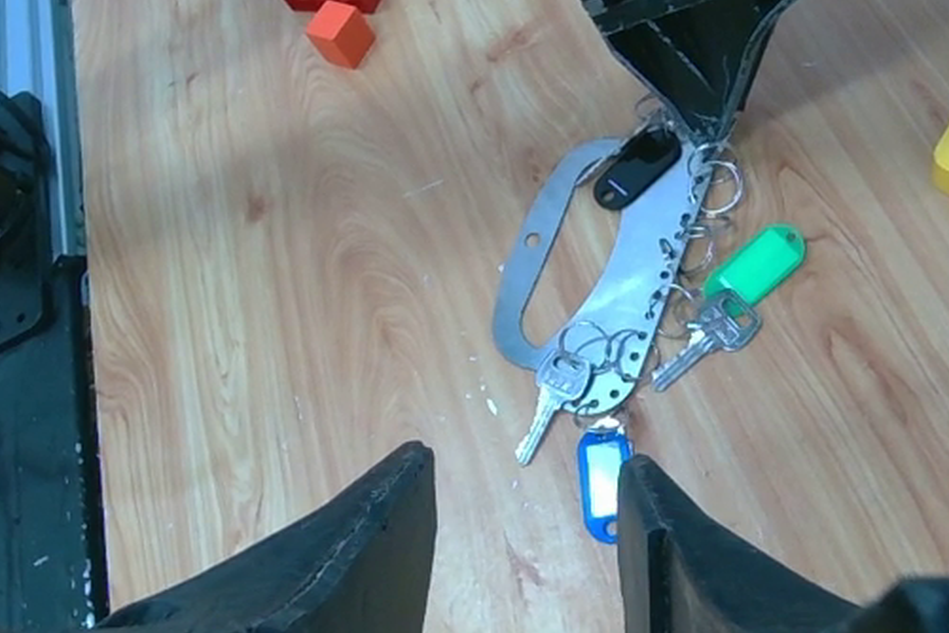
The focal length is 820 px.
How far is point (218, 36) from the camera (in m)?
0.529
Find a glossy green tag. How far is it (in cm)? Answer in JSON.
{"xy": [768, 258], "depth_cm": 34.6}
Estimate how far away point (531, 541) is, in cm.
33.9
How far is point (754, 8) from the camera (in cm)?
29.1
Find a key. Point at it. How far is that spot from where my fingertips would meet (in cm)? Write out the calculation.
Where the fingertips would meet: pixel (523, 465), depth ≈ 14.9 cm
Key: pixel (722, 325), depth ≈ 34.6 cm
Forward = object depth − fingertip depth = 34.6 − 14.9 = 19.7 cm
Right of the fingertips ≈ 7.7 cm
Down from the fingertips ≈ -3.6 cm
Straight-line distance = √(forward² + right² + down²) = √(19.7² + 7.7² + (-3.6)²) = 21.5 cm
